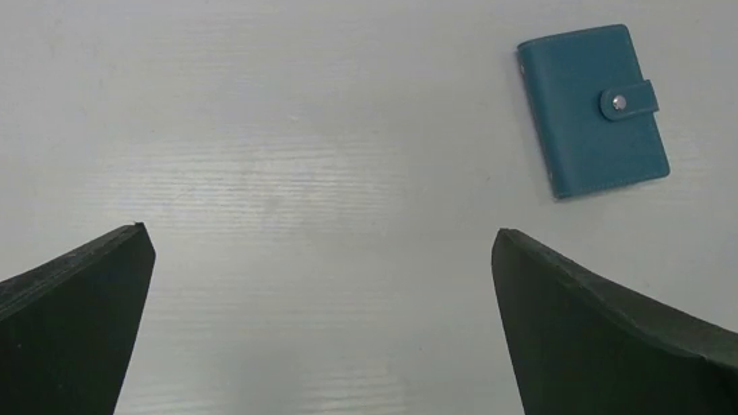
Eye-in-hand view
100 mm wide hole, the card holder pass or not yes
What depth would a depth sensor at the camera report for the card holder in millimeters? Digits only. 370
